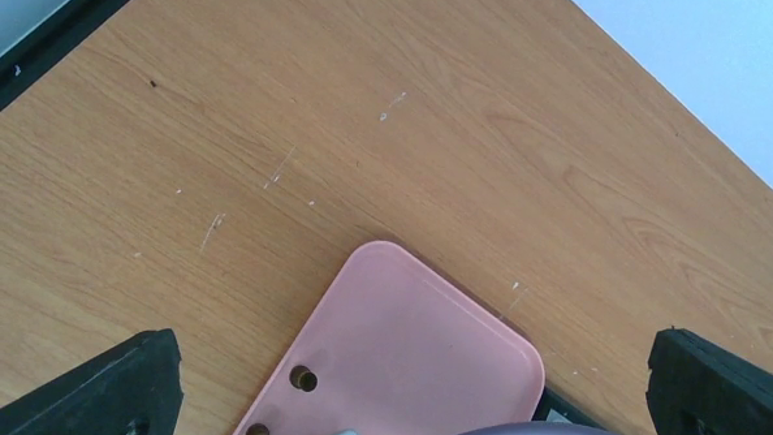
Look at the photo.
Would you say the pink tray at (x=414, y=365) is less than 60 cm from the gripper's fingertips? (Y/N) Y
